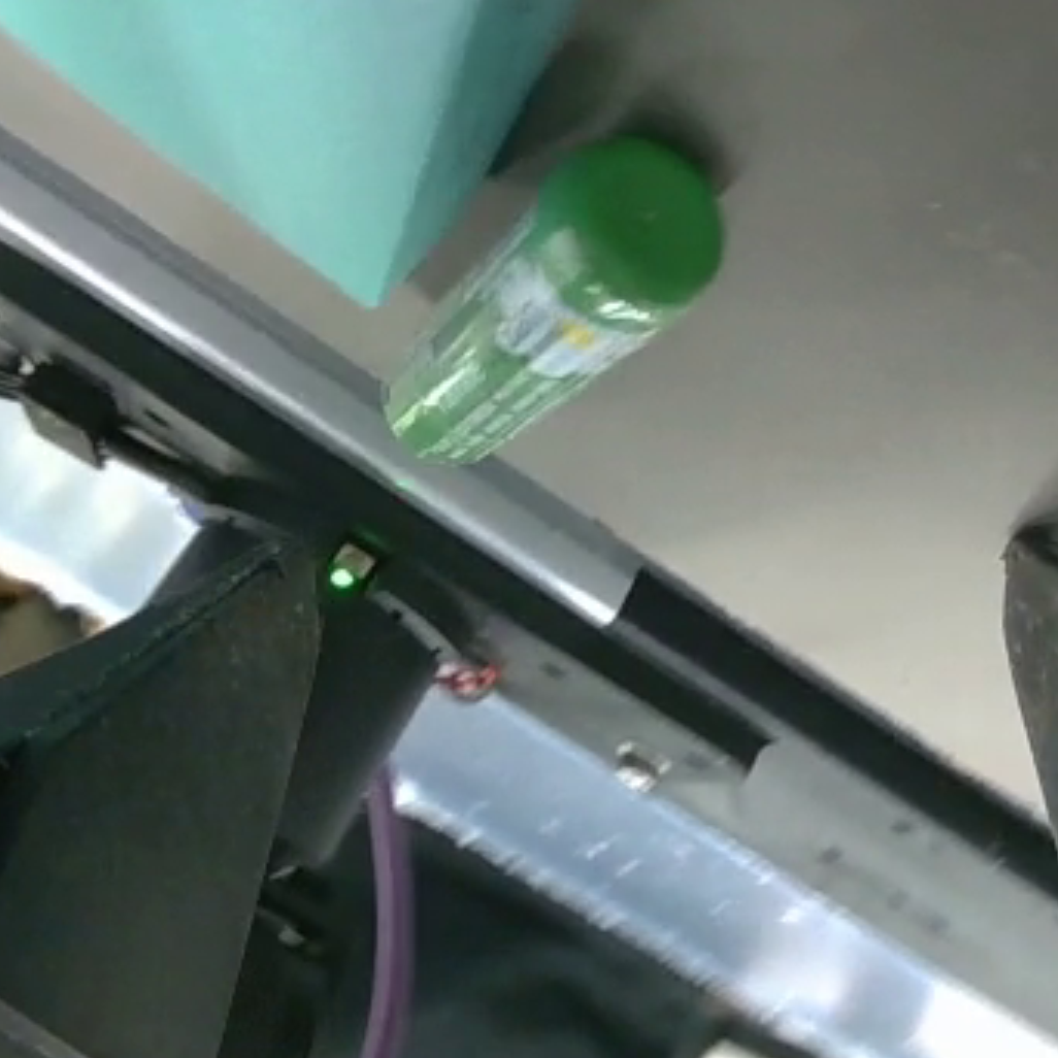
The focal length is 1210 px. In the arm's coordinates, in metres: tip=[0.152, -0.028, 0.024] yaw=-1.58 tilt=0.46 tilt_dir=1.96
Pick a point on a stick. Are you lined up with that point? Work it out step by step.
Stick: pixel (558, 301)
Spot straight below the gripper: (726, 429)
Offset right in the image ≈ -0.011 m
Offset up in the image ≈ 0.045 m
Image right, in the arm's axes = (cos(yaw), sin(yaw)) = (cos(-1.58), sin(-1.58)) = (-0.009, -1.000)
Image up, in the arm's axes = (-sin(yaw), cos(yaw)) = (1.000, -0.009)
Move = offset right · image right + offset up · image up = -0.011 · (-0.009, -1.000) + 0.045 · (1.000, -0.009) = (0.045, 0.011) m
Goal = tip + move = (0.152, -0.028) + (0.045, 0.011) = (0.197, -0.017) m
Length of the move = √(0.045² + 0.011²) = 0.046 m
Lined up (within 0.02 m)? 0.046 ≥ 0.02, so no
